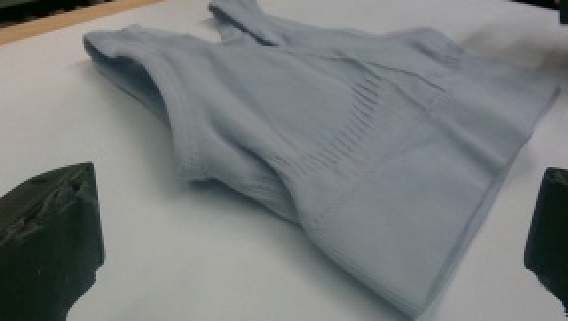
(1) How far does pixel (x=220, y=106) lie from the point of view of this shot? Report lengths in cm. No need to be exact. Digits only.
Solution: 24
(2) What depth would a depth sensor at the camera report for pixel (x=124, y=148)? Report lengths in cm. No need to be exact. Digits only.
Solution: 27
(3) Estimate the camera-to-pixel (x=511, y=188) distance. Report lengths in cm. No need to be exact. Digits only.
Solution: 27
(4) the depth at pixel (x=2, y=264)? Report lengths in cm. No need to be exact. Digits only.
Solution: 6
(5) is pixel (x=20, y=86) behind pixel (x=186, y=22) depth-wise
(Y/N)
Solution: N
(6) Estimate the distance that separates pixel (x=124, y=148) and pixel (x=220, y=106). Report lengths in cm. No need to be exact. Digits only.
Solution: 8
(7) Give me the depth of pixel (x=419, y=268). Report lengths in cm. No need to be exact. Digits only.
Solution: 20
